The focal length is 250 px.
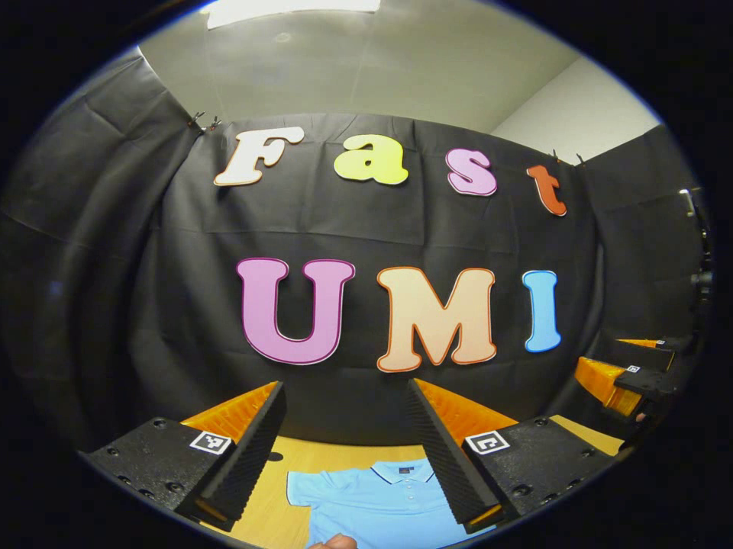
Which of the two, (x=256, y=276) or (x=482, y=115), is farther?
(x=482, y=115)

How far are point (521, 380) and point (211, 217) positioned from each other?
1.084 metres

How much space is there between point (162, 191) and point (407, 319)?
0.951 m

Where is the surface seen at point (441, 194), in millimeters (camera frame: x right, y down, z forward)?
(232, -276, 686)

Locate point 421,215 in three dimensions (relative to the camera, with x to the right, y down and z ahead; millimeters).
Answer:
(154, -187, 652)

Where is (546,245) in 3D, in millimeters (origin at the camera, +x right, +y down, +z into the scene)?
(600, -110, 646)

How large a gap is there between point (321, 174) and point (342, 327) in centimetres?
49.7

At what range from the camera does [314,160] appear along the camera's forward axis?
0.677m

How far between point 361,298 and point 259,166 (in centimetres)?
57.5

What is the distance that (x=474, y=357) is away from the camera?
567mm

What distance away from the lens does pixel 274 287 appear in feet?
1.868

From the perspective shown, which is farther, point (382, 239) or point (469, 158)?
point (469, 158)

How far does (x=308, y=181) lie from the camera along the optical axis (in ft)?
2.152

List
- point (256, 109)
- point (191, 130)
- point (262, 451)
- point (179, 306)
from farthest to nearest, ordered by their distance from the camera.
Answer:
point (256, 109) > point (191, 130) > point (179, 306) > point (262, 451)

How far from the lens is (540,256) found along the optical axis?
2.085 feet

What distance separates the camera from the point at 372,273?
60.0cm

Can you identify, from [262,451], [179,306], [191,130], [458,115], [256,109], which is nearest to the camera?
[262,451]

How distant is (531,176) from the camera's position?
72.8 cm

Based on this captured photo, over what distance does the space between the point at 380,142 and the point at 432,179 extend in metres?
0.228

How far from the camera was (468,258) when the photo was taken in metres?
0.630

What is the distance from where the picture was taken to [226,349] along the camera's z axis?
542 mm

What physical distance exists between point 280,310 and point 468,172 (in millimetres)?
770

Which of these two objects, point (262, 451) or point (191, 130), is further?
point (191, 130)
